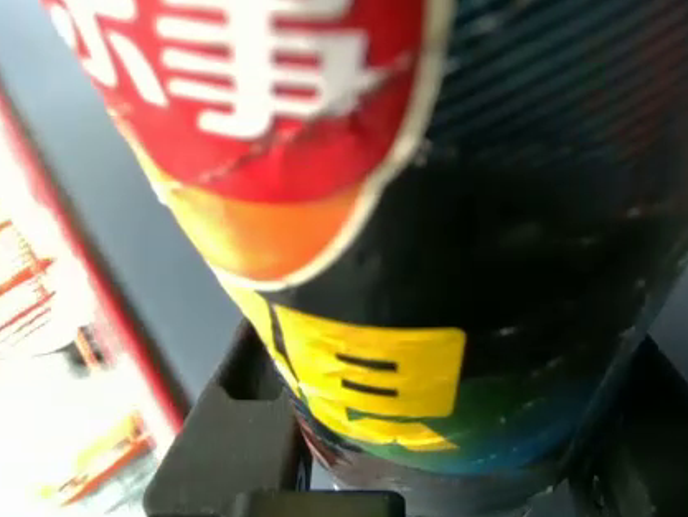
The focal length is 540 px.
Depth comparison between the spot at pixel x=22, y=35 and the spot at pixel x=144, y=326: which is farther?
I'd go with the spot at pixel x=22, y=35.
Depth comparison between the spot at pixel x=687, y=362 and the spot at pixel x=154, y=241: which is farther?
I'd go with the spot at pixel x=154, y=241.
Depth comparison between the spot at pixel x=113, y=192 and the spot at pixel x=101, y=306: which is farther?
I'd go with the spot at pixel x=113, y=192.
how far the spot at pixel x=687, y=362 from the spot at pixel x=144, y=326
Estimated: 0.267 m.
what is distance of the spot at pixel x=147, y=253 to the camera
Close to 0.327 m.
